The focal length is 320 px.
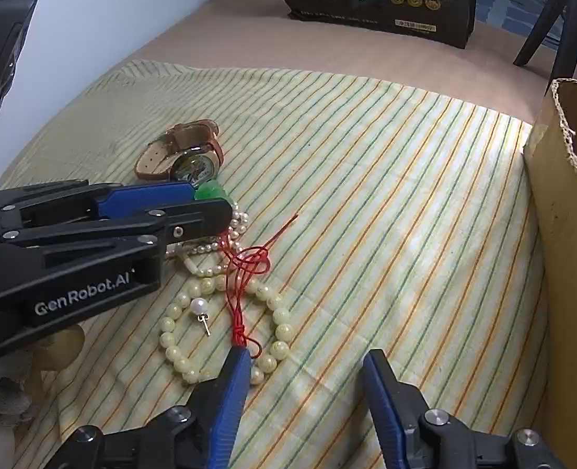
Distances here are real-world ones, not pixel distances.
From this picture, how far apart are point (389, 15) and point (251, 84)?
18.9 centimetres

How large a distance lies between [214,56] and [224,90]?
10.2 cm

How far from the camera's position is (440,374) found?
0.111m

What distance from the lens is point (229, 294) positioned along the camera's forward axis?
14.9cm

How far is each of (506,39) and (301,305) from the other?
43.0 cm

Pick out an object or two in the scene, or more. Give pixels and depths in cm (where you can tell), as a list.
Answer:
- cream bead bracelet (227, 330)
- cardboard box (572, 241): 8.9 cm
- pearl earring (199, 308): 14.5 cm

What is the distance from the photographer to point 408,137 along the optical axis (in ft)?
0.621

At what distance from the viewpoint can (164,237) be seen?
0.113 metres

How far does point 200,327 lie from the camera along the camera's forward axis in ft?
0.470

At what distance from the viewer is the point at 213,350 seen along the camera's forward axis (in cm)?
13.5

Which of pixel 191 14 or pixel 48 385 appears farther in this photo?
pixel 191 14

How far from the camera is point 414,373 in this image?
114mm

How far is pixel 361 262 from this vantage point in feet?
0.479

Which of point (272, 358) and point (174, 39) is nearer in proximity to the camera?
point (272, 358)

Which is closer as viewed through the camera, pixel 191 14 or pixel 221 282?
pixel 221 282

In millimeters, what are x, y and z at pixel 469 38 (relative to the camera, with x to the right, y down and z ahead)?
(211, -245, 290)

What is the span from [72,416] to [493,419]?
0.208m

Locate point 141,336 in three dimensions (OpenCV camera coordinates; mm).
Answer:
(-76, 50, 147)
